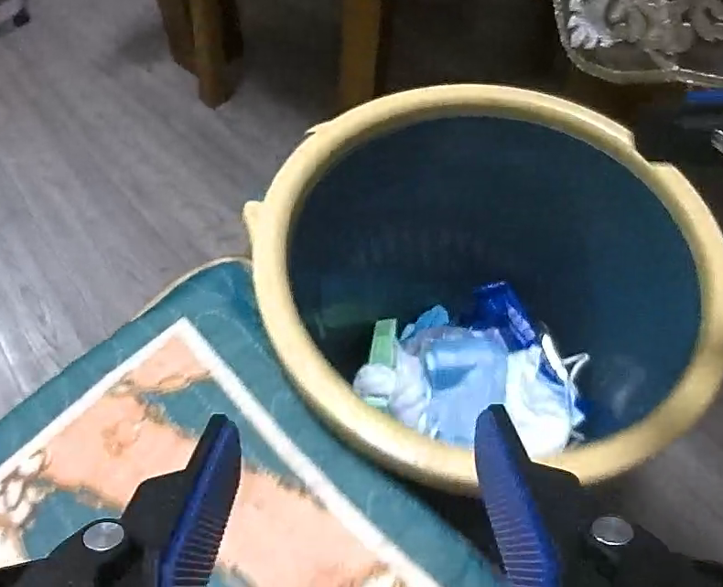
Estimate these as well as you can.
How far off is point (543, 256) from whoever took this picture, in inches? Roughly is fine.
about 16 in

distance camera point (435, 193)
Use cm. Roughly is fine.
about 39 cm

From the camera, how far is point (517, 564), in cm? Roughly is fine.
about 8 cm

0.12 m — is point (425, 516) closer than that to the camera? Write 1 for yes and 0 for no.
0

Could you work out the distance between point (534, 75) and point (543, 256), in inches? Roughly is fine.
about 20 in

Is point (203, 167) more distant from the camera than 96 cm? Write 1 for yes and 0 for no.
0

